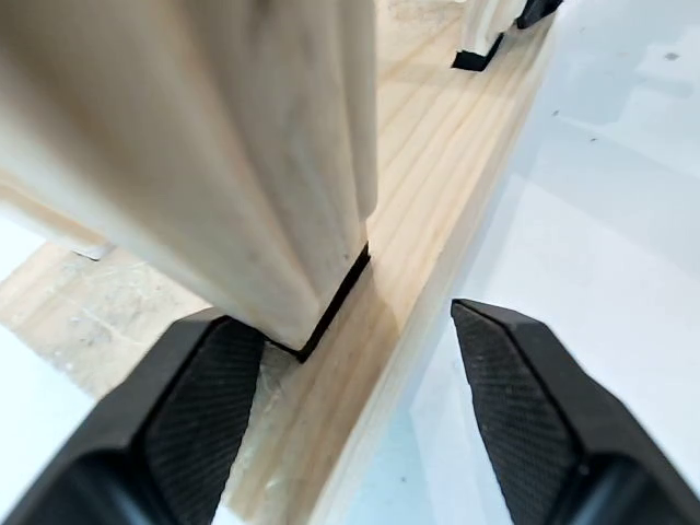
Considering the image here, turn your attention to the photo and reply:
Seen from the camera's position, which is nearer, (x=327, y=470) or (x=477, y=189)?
(x=327, y=470)

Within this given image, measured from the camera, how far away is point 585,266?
4.87 inches

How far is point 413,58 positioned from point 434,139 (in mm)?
62

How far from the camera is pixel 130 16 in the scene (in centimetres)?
3.1

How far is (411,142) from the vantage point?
0.437ft

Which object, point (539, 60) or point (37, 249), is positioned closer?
point (37, 249)

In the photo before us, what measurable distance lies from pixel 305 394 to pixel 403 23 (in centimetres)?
20.9

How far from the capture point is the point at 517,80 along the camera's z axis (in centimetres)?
14.5

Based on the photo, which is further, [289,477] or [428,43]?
[428,43]

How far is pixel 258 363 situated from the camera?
8.9 cm

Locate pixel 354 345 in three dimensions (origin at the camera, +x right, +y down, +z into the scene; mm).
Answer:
(-1, 16, 90)

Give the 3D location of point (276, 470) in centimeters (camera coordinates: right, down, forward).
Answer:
(-1.9, 4.4, 8.0)

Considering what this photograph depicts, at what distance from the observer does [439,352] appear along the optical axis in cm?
10.4

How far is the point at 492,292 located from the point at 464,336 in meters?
0.04

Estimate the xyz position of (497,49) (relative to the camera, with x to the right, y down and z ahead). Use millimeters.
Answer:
(67, -114, 160)

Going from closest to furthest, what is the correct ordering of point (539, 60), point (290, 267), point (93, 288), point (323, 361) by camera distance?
point (290, 267) → point (323, 361) → point (93, 288) → point (539, 60)

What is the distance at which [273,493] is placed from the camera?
0.08 metres

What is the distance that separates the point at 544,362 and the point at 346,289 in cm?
5.5

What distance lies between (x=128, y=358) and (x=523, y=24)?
0.23 m

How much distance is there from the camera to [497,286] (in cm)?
12.1

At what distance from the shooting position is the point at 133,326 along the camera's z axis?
10.4 cm

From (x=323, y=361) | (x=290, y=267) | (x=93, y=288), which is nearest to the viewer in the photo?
(x=290, y=267)
